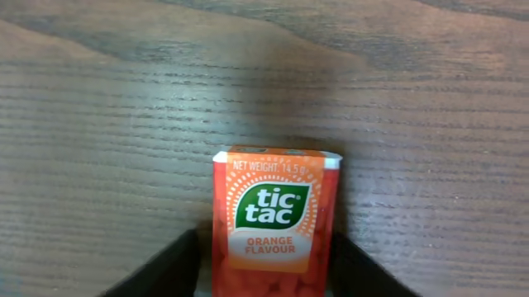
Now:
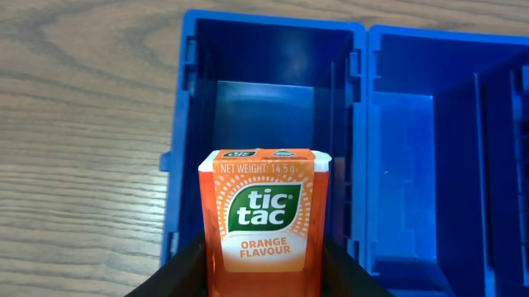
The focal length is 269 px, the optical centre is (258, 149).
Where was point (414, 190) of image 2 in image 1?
out of view
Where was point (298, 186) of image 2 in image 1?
moved
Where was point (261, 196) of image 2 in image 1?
moved
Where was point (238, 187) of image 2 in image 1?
moved
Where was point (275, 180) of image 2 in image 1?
moved
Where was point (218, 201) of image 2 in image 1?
moved
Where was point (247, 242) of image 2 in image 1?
moved
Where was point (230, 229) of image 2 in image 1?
moved
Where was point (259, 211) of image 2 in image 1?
moved
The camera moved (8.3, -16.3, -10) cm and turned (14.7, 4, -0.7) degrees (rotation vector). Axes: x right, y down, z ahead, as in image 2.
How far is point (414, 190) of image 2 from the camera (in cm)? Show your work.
In image 1: out of view, so can't triangulate
Estimated depth: about 22.2 cm
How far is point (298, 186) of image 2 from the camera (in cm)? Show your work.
In image 1: it moved, so can't triangulate
Estimated depth: about 7.0 cm
